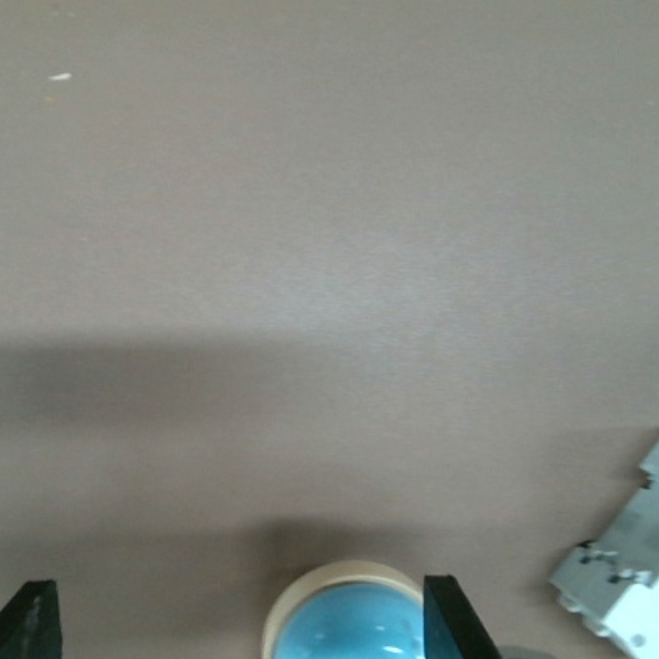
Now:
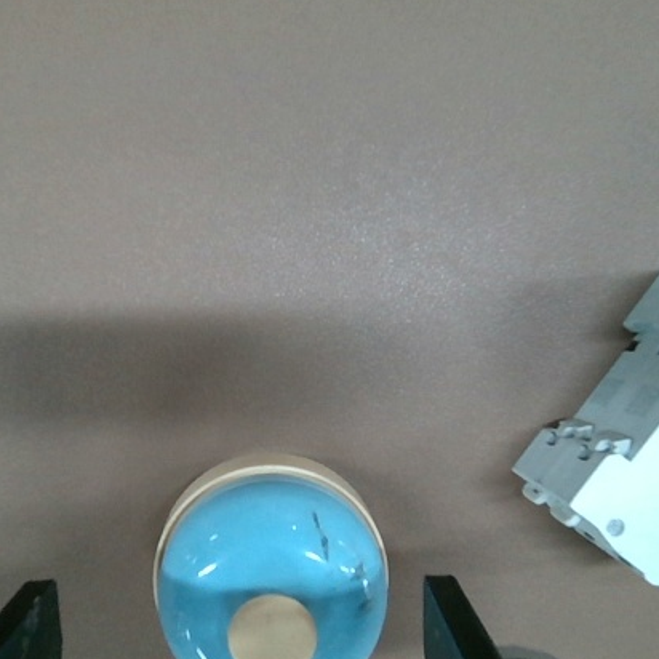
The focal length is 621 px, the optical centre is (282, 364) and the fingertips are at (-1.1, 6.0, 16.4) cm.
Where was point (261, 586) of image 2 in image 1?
out of view
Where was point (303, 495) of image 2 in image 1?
[387, 601]
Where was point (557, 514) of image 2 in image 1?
[590, 625]
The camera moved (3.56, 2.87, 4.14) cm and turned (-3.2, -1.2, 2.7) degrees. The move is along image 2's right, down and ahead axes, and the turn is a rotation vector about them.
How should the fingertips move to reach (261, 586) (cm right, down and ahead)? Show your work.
Match in image 1: out of view, so can't triangulate
Depth by eye ≈ 13.9 cm
Right of the camera = (x - centre x) × depth / focal length = (261 - 282) × 13.9 / 621 = -0.5 cm
Down from the camera = (y - centre y) × depth / focal length = (586 - 364) × 13.9 / 621 = 5.0 cm
From the fingertips = (right, down, depth) - fingertips = (-0.5, 5.0, 13.9) - (-1.1, 6.0, 16.4) = (0.6, -1.0, -2.5) cm
Is that point where the fingertips would close? maybe
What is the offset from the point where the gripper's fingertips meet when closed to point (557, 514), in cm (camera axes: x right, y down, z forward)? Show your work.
Match in image 1: (590, 625)
Lens distortion: small
Corrected for the turn = (590, 625) rotated by (3.2, 1.2, -2.7) degrees = (611, 573)
Disparity in y = 573 - 514 = 59 px
Pixels from centre = 573 - 364 = 209 px
Depth = (focal length × move down - pixels from centre × move ahead) / disparity = (621 × 2.87 - 209 × 4.14) / 59 = (1782.27 - 865.26) / 59 = 917.01 / 59 = 15.5 cm
Right of the camera = (x - centre x) × depth / focal length = (557 - 282) × 15.5 / 621 = 6.9 cm
Down from the camera = (y - centre y) × depth / focal length = (514 - 364) × 15.5 / 621 = 3.7 cm
From the fingertips = (right, down, depth) - fingertips = (6.9, 3.7, 15.5) - (-1.1, 6.0, 16.4) = (8.0, -2.3, -0.9) cm
Is that point where the fingertips would close? no
